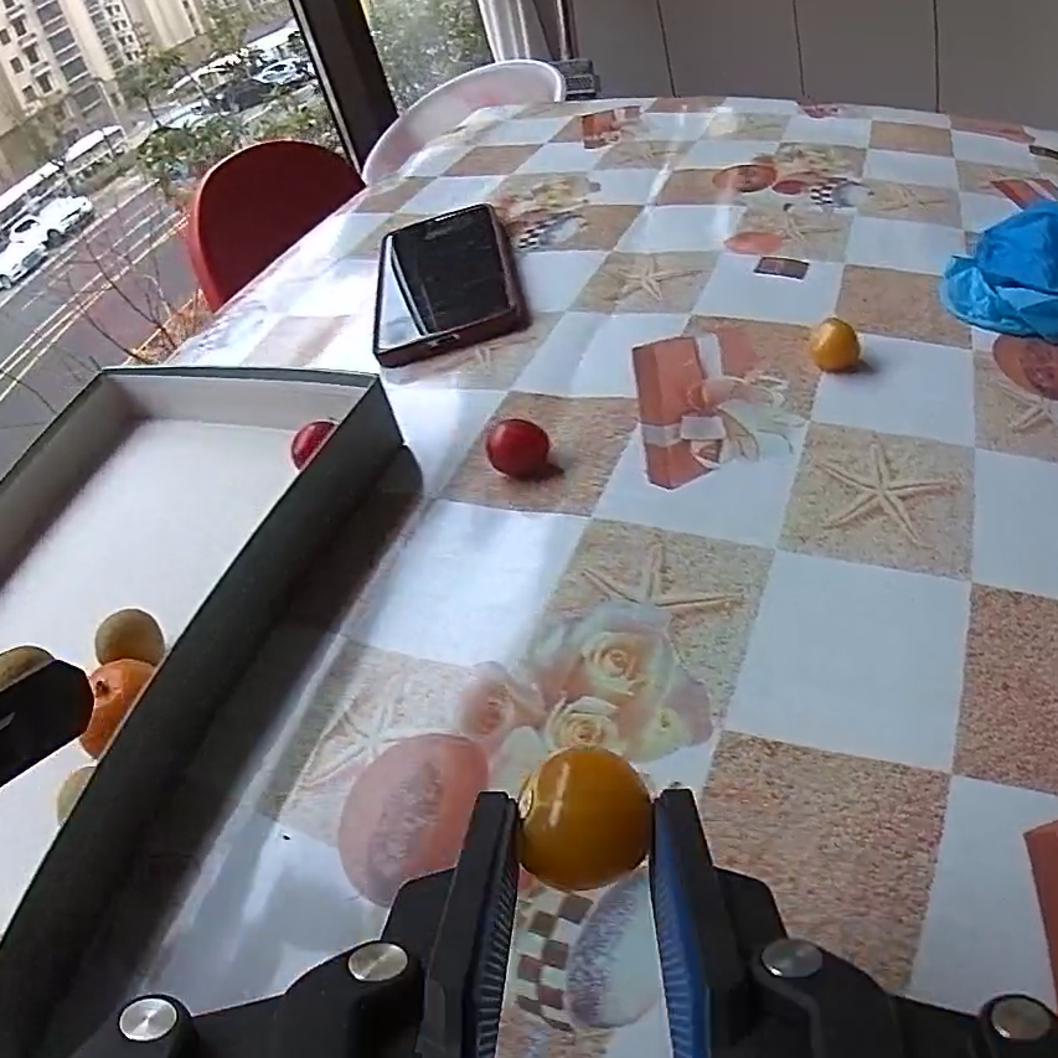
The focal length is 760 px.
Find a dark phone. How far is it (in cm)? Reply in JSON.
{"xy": [450, 282], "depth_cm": 36.9}
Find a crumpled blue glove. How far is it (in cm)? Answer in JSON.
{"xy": [1052, 275], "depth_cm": 26.0}
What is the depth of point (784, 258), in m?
0.342
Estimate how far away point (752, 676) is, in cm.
20.9
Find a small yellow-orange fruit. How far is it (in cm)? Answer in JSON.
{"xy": [587, 817], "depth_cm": 11.0}
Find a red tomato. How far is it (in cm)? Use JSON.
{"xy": [519, 449], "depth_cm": 26.5}
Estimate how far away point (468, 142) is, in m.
0.548
